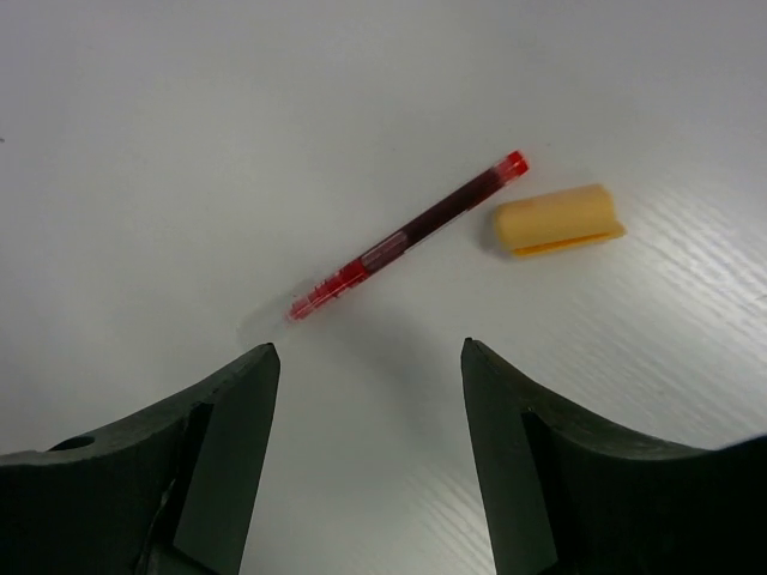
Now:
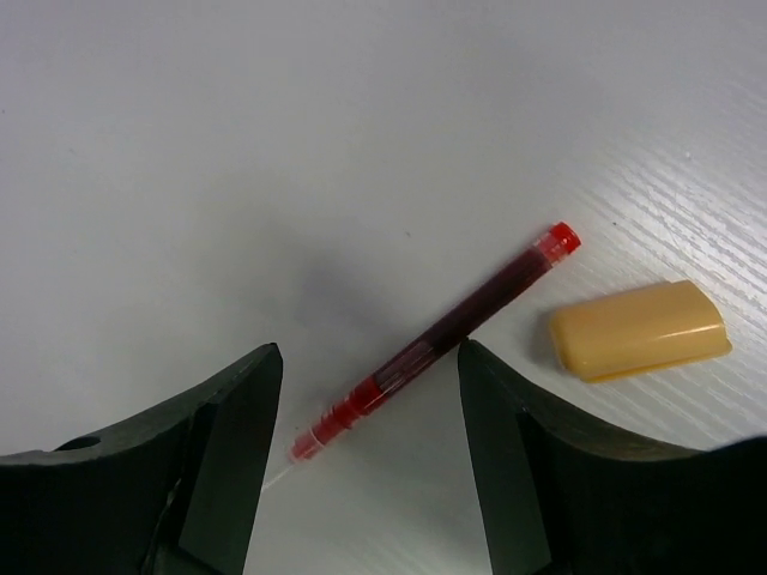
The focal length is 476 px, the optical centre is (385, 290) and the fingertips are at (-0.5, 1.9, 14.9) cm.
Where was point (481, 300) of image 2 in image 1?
[450, 203]
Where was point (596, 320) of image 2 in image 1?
[526, 212]
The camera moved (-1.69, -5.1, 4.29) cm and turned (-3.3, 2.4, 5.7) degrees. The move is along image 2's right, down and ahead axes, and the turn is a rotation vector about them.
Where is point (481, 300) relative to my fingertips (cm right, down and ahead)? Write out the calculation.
Same point in image 1: (450, 203)
Lens distortion: small
With the camera's turn undone = (450, 203) rotated by (3.3, -2.4, -5.7) degrees = (420, 170)
Shift in y = 170 - 300 = -130 px
Pixels from centre = 170 - 290 = -120 px
Depth = (focal length · move down - pixels from centre · move ahead) / shift = (476 · (-5.1) - (-120) · 4.29) / (-130) = (-2427.6 - (-514.8)) / (-130) = -1912.8 / (-130) = 14.7 cm
Right of the camera = (x - centre x) · depth / focal length = (481 - 385) · 14.7 / 476 = 3.0 cm
Down from the camera = (y - centre y) · depth / focal length = (300 - 290) · 14.7 / 476 = 0.3 cm
Offset = (right, down, depth) - fingertips = (3.0, 0.3, 14.7) - (-0.5, 1.9, 14.9) = (3.5, -1.6, -0.2) cm
If I closed now, would that point be between the fingertips? maybe
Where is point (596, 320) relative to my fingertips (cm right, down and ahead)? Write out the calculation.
Same point in image 1: (526, 212)
Lens distortion: small
With the camera's turn undone = (526, 212) rotated by (3.3, -2.4, -5.7) degrees = (496, 172)
Shift in y = 172 - 320 = -148 px
Pixels from centre = 172 - 290 = -118 px
Depth = (focal length · move down - pixels from centre · move ahead) / shift = (476 · (-5.1) - (-118) · 4.29) / (-148) = (-2427.6 - (-506.22)) / (-148) = -1921.38 / (-148) = 13.0 cm
Right of the camera = (x - centre x) · depth / focal length = (596 - 385) · 13.0 / 476 = 5.8 cm
Down from the camera = (y - centre y) · depth / focal length = (320 - 290) · 13.0 / 476 = 0.8 cm
Offset = (right, down, depth) - fingertips = (5.8, 0.8, 13.0) - (-0.5, 1.9, 14.9) = (6.3, -1.1, -1.9) cm
If I closed now, would that point be between the fingertips? no
